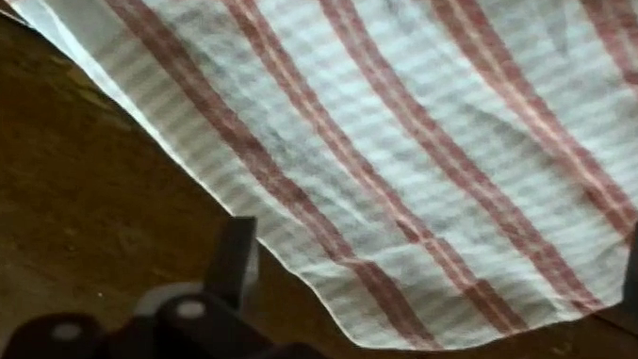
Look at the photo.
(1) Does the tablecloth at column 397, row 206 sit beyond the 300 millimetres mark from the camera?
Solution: no
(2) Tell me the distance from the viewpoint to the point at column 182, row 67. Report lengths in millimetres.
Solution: 206 millimetres
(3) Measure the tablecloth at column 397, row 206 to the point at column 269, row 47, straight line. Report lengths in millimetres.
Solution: 66 millimetres
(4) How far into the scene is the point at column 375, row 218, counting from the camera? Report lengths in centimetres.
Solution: 22.7 centimetres
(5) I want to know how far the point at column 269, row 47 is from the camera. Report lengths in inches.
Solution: 7.8 inches
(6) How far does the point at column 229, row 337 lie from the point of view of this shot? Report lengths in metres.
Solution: 0.107 metres
